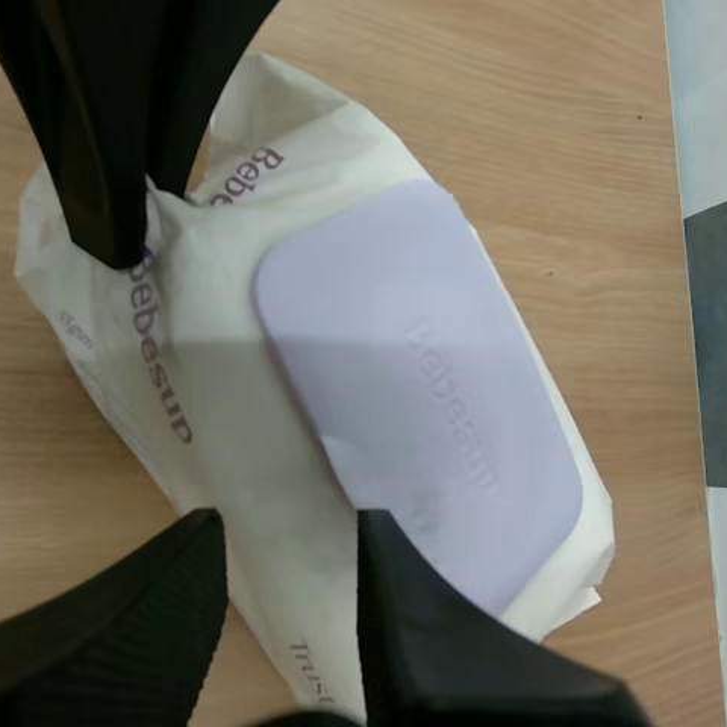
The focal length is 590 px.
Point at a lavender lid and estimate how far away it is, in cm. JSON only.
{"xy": [417, 386], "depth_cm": 14.4}
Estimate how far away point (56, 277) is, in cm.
15.0
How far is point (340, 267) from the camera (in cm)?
13.9
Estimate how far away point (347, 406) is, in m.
0.135
